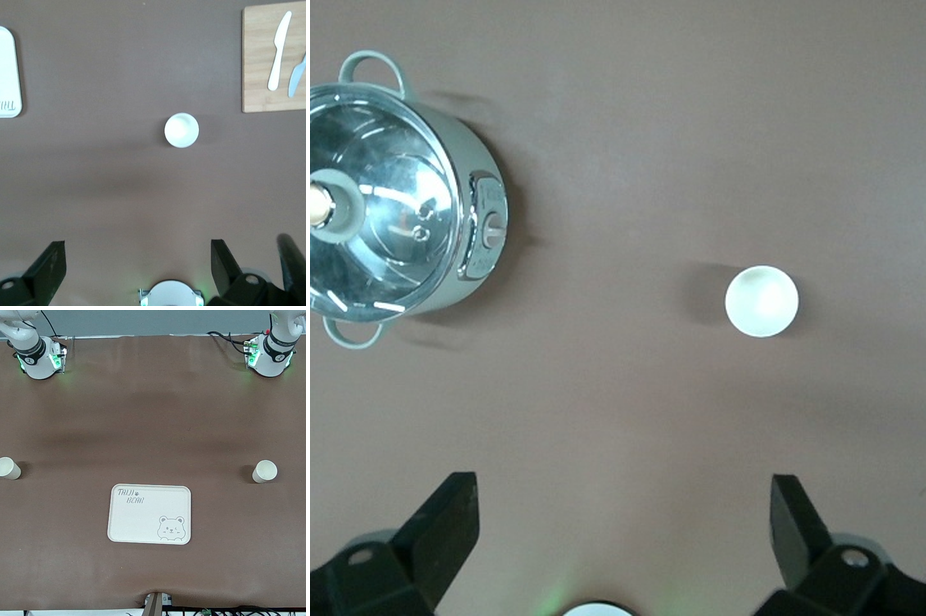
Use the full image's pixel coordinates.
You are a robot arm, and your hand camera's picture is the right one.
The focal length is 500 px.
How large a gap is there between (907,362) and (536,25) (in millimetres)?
607

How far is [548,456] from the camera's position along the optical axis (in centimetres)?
68.4

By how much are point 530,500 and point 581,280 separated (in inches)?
12.59

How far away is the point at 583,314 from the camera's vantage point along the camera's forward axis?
25.41 inches

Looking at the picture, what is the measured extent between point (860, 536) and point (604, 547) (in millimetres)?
347

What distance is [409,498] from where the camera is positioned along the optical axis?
730mm

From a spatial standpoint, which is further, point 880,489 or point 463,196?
point 880,489

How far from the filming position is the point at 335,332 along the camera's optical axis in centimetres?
57.6

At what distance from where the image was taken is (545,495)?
2.276ft

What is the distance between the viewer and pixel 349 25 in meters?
0.637

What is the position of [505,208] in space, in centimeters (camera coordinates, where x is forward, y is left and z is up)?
(57.9, 12.7, 11.3)

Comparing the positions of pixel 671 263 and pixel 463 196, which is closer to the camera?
pixel 463 196

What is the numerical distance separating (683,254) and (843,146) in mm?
224

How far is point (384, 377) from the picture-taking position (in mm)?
706

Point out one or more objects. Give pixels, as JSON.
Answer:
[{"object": "glass lid", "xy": [362, 197]}]

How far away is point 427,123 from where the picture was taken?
51.1cm

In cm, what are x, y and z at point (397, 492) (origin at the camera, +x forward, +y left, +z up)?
(73.2, 31.5, -26.6)
